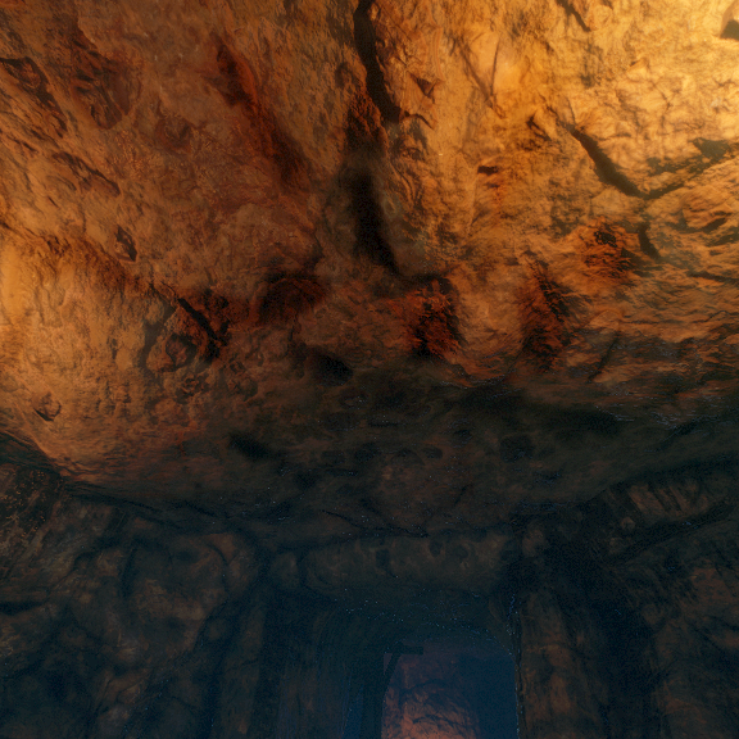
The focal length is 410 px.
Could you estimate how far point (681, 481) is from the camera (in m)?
6.10

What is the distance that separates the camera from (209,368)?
4937 millimetres

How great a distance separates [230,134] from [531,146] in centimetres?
234

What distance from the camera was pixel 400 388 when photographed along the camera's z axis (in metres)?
5.04

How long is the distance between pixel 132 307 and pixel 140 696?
7008 mm

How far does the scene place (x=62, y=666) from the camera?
7175mm

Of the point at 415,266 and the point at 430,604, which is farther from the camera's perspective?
the point at 430,604

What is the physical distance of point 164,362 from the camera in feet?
15.9

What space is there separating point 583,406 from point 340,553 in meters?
6.45

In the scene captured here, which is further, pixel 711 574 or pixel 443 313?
pixel 711 574

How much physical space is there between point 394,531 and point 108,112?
810 cm

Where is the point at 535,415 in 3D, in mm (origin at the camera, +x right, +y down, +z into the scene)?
(2279, 630, 5516)

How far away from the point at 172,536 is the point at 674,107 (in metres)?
9.54

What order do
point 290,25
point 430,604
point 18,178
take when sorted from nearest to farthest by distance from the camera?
1. point 290,25
2. point 18,178
3. point 430,604

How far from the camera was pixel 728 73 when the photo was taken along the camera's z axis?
245 cm

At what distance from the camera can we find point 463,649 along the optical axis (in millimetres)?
13360

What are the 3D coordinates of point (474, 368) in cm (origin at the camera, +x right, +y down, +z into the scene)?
(109, 0, 421)

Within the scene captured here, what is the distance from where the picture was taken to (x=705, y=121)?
8.67 ft

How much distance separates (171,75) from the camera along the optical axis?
3.19m

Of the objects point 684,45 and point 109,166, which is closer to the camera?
point 684,45

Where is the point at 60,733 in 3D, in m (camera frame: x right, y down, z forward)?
(-5.00, 5.91, 6.64)

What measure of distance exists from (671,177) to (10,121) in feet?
17.0

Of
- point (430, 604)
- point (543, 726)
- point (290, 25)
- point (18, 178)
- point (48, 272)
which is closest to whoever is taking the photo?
point (290, 25)
